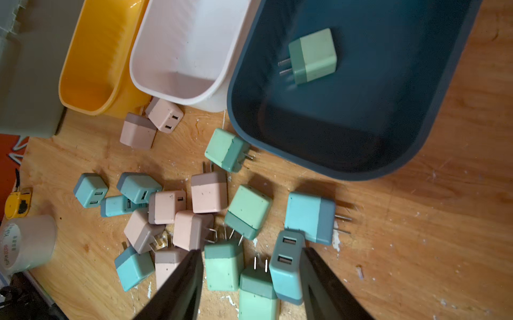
Out of the mint green plug at x=312, y=52 and the white bin at x=193, y=34, which is closer to the end effector?
=> The mint green plug.
The light blue plug at x=91, y=189 - right of the hand or not? (Y/N)
=> N.
How far to go forward till I'm level with the light blue plug at x=91, y=189?
=> 7.3 inches along the approach axis.
